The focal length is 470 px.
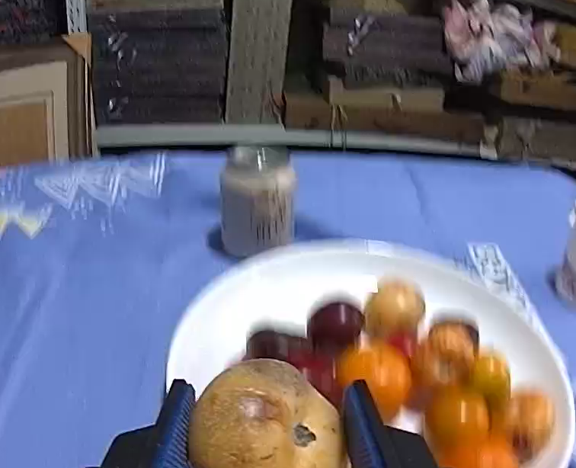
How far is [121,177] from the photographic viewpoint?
0.515 meters

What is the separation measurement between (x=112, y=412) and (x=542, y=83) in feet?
4.492

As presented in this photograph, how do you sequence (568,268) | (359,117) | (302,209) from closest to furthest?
1. (568,268)
2. (302,209)
3. (359,117)

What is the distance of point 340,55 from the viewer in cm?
124.7

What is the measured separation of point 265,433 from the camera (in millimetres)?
99

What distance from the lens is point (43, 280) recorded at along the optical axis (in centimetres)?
36.4

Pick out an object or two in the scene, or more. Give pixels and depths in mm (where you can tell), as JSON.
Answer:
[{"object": "blue patterned tablecloth", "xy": [8, 324], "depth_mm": 316}, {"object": "glass jar", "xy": [257, 200]}, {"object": "large tan-yellow fruit", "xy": [267, 442], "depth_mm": 98}, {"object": "white plate", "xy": [228, 302], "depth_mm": 318}]

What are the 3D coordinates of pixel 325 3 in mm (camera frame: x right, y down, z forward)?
(115, -676, 1251)

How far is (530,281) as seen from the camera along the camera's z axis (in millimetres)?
409

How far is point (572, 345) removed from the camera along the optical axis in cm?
33.3

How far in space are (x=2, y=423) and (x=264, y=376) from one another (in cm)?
23.2

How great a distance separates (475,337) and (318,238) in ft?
0.591

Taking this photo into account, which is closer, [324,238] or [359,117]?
[324,238]

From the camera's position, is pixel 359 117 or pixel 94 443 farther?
pixel 359 117

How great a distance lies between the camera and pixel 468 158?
4.610 ft

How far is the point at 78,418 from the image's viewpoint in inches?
9.97

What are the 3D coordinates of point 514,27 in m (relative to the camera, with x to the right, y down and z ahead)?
(0.665, -0.620, 1.167)

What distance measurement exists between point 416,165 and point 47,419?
50.9 cm
